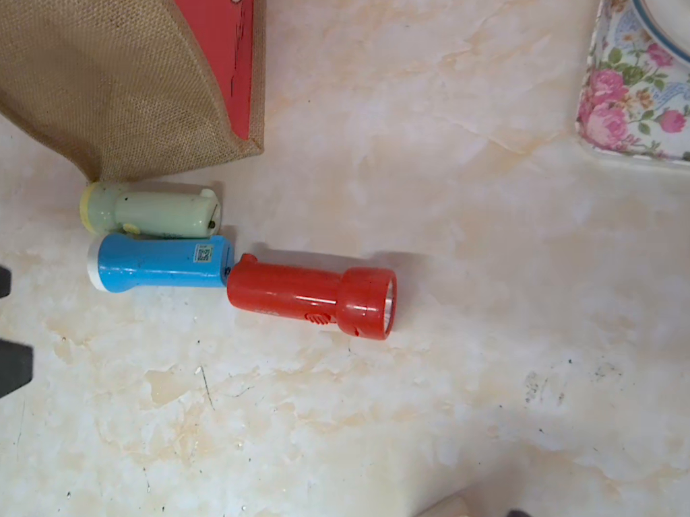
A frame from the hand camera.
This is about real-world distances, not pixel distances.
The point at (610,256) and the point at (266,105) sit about 29.2 cm from each other.
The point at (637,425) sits 29.2 cm from the camera.
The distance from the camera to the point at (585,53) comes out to 37.9 cm.
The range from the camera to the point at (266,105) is 41.9 cm.
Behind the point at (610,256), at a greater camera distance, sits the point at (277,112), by 8.7 cm.
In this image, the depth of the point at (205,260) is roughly 34.4 cm.
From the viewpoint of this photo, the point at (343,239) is 36.4 cm away.
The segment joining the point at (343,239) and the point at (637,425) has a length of 21.5 cm.
